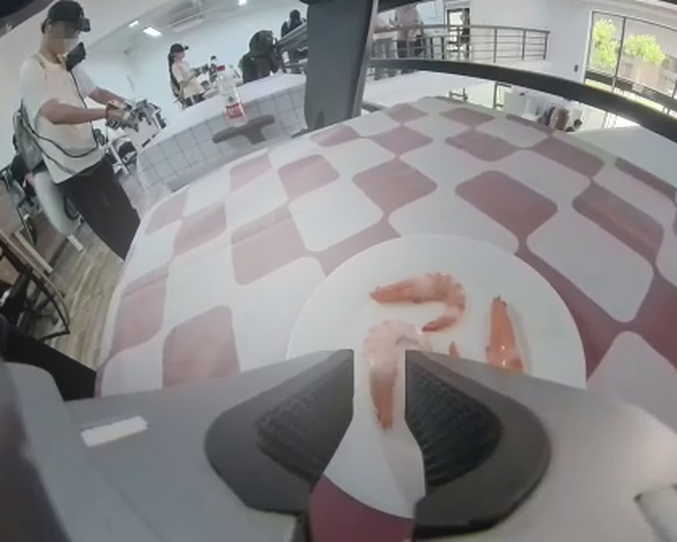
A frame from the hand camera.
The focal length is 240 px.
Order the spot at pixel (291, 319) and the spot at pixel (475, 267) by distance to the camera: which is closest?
spot at pixel (475, 267)
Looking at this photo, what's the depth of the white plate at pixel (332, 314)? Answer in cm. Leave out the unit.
14.6
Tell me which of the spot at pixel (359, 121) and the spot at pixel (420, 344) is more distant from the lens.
spot at pixel (359, 121)
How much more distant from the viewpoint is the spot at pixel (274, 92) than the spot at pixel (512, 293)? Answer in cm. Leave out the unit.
66.5
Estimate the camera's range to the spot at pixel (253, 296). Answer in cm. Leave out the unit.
18.3
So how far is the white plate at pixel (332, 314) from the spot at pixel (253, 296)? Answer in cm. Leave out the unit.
7.0
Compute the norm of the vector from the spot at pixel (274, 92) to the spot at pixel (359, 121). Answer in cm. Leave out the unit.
66.4
